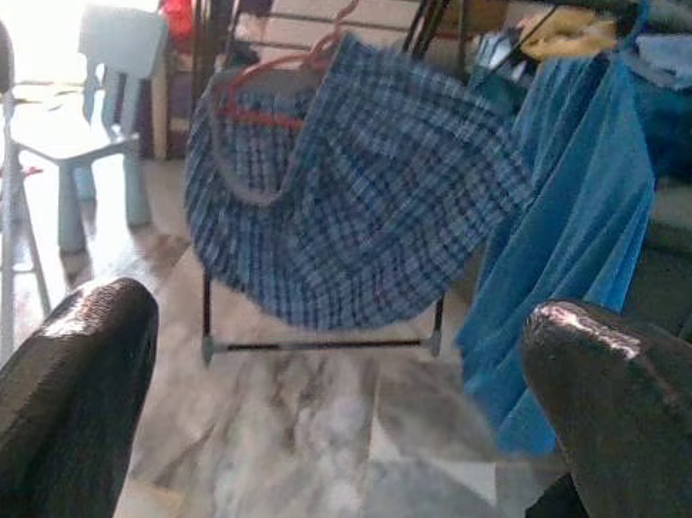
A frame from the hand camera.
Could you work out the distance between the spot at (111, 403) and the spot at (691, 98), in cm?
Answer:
About 121.1 centimetres.
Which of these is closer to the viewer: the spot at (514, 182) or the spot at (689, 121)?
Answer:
The spot at (514, 182) is in front.
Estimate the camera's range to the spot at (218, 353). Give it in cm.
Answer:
Estimated at 120.0 centimetres.
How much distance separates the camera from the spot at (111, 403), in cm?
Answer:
The spot at (111, 403) sits about 7.4 centimetres away.
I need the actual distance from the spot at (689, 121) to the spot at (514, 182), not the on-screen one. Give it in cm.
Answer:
Just about 62.2 centimetres.
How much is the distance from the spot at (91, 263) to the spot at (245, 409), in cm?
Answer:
~61.0 centimetres
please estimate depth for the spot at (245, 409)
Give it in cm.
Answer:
About 108.3 centimetres from the camera.
